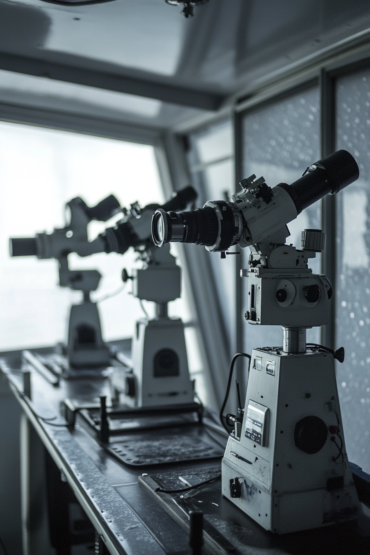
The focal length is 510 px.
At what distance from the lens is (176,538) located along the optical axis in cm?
124

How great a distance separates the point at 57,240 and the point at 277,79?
157 cm

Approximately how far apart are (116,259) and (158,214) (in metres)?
2.69

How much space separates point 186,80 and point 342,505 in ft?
8.22

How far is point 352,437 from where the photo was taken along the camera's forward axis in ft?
8.36

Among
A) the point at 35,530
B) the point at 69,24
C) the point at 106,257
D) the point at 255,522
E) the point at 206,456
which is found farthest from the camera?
the point at 106,257

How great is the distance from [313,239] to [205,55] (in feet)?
5.37

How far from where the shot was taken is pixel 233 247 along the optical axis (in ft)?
9.73

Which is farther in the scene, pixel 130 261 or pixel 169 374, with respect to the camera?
pixel 130 261

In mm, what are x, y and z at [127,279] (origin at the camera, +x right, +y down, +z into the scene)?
(-267, 9, 2369)

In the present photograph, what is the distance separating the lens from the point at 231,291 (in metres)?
4.03

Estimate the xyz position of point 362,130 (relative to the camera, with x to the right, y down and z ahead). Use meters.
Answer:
(0.84, -0.69, 2.40)

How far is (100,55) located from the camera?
8.69 feet

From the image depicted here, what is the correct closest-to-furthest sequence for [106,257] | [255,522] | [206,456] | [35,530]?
[255,522], [206,456], [35,530], [106,257]

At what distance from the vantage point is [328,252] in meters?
2.60

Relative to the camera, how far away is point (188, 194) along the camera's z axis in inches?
92.9

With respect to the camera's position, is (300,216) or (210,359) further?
(210,359)

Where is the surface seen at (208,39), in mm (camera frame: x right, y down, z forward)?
(112, -1122, 2391)

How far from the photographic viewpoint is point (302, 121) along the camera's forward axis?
2814mm

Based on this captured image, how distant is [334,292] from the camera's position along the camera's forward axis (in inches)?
103

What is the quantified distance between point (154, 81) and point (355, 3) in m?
1.39

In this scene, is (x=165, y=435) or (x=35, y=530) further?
(x=35, y=530)

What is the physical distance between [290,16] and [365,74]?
0.48 metres
